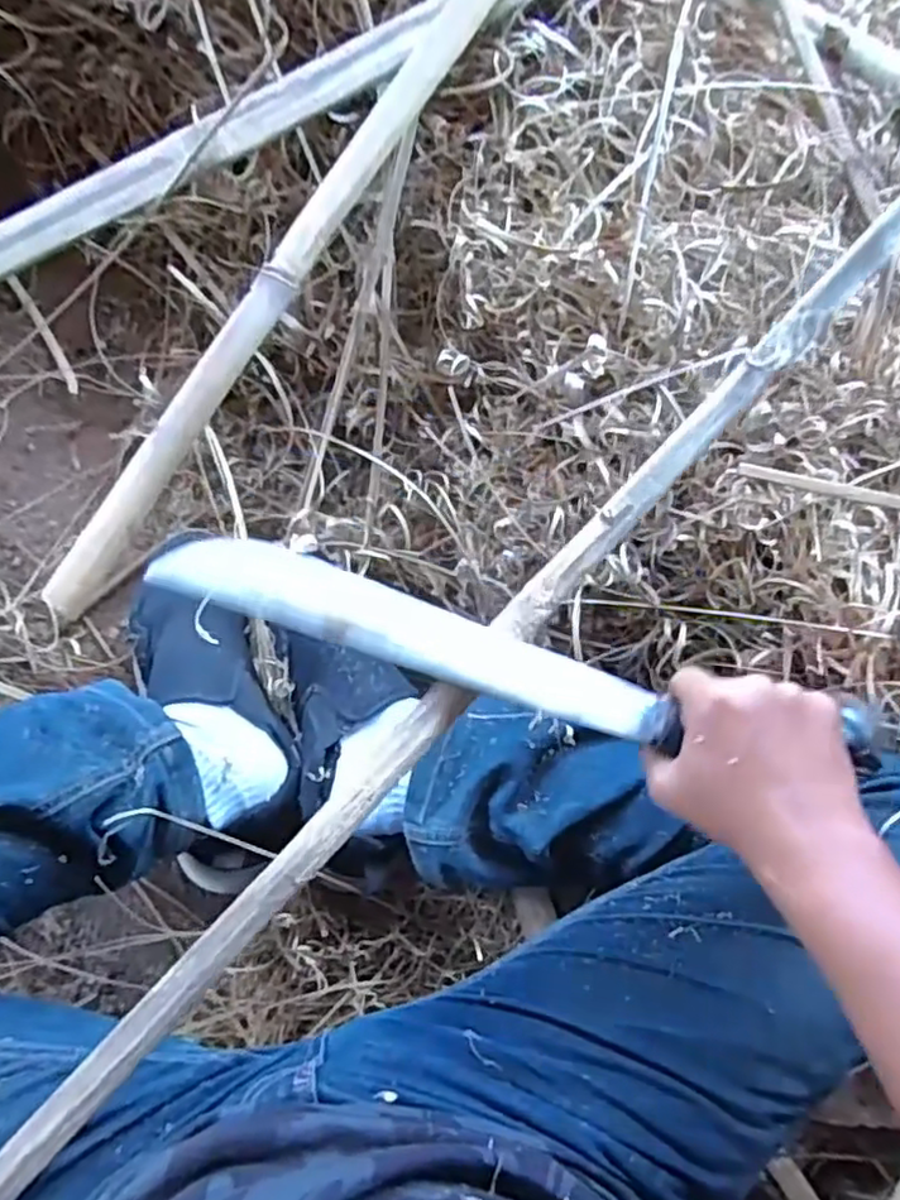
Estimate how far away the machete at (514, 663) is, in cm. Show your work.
Edges: (153, 565), (876, 757)
True size ≈ 39.4 cm
Apparent size = √((876 - 153)² + (757 - 565)²) = 748 px
Focal length ≈ 780 px
Depth = focal length · true size / apparent size = 780 · 39.4 / 748 = 41.1 cm
